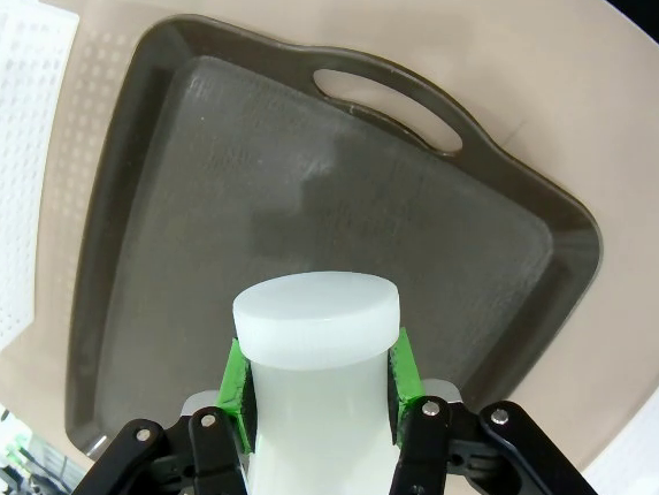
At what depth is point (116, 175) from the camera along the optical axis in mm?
230

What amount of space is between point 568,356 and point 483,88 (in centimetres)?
18.1

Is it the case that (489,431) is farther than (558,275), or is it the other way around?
(558,275)

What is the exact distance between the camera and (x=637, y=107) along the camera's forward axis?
18.9 centimetres

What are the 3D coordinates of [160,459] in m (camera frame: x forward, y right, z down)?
(0.088, -0.042, 0.052)

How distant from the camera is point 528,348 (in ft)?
0.75

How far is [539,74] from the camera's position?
0.646 feet

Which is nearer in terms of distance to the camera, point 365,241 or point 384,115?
point 384,115

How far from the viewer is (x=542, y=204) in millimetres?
208

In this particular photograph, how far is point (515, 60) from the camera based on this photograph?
0.20 metres

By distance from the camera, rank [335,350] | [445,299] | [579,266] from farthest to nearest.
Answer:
[445,299]
[579,266]
[335,350]

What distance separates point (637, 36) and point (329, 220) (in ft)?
0.73

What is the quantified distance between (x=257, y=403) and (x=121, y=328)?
21.4 centimetres

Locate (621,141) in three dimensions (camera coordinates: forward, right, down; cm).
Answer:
(19.8, 17.2, -6.4)

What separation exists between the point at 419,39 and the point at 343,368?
17.6cm

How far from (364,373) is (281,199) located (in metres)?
0.14

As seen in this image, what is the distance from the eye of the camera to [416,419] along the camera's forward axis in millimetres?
95

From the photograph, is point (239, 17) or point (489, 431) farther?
point (239, 17)

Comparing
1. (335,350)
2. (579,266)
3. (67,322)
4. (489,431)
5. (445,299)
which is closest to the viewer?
(489,431)

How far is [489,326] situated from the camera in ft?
0.80

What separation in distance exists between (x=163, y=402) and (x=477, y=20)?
1.141 feet

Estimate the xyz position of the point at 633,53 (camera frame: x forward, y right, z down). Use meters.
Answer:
(0.180, 0.179, -0.116)

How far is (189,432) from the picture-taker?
93mm
